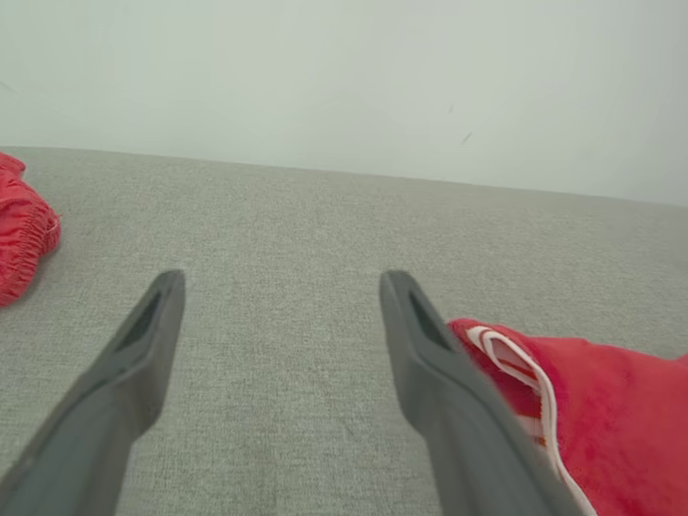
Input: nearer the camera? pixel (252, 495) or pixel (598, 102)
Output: Pixel (252, 495)
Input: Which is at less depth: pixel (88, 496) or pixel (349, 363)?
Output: Pixel (88, 496)
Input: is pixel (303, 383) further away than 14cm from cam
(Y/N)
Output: Y
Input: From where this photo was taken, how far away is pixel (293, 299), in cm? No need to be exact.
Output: About 28cm
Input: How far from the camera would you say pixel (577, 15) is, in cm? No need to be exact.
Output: About 58cm
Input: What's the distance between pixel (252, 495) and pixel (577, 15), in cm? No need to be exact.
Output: About 62cm
